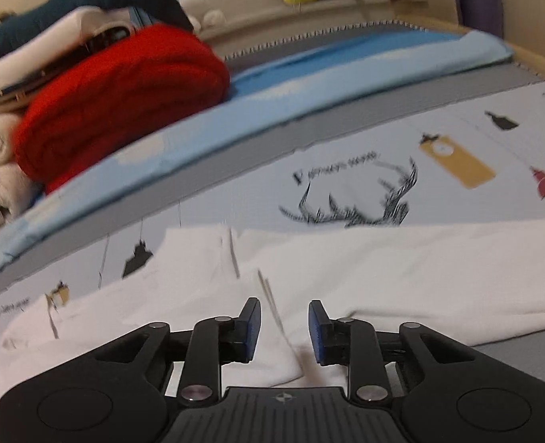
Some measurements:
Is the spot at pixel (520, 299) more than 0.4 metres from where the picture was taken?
no
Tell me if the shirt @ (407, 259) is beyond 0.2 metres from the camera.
yes
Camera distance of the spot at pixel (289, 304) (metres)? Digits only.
0.263
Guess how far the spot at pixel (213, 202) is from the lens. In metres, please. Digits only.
0.403
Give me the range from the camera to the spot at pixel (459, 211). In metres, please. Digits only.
0.279
